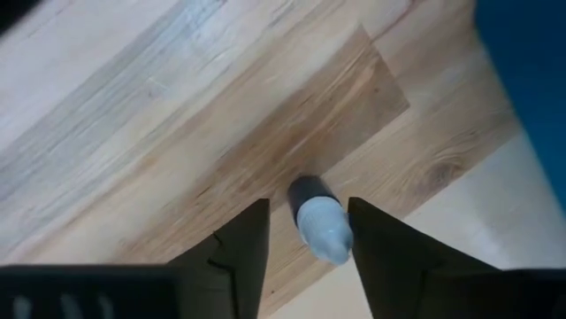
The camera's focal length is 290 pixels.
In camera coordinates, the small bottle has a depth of 10cm.
